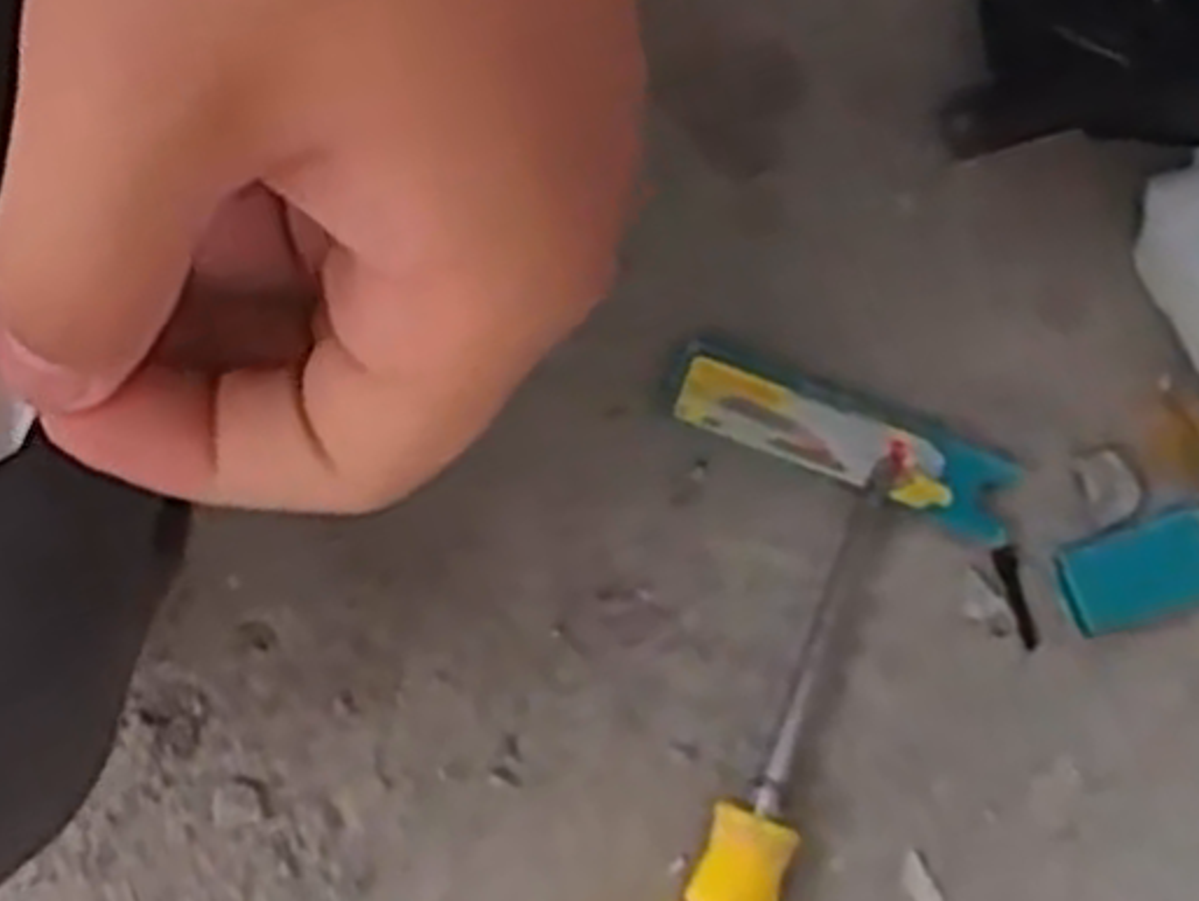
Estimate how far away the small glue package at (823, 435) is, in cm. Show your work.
Endpoints: (673, 379), (1007, 520)
Actual size ≈ 9.3 cm
Size in pixels = sqrt((1007 - 673)^2 + (520 - 379)^2) = 363 px
Focal length ≈ 1720 px
Distance from the camera = focal length * actual size / size in pixels = 1720 * 9.3 / 363 = 44.1 cm
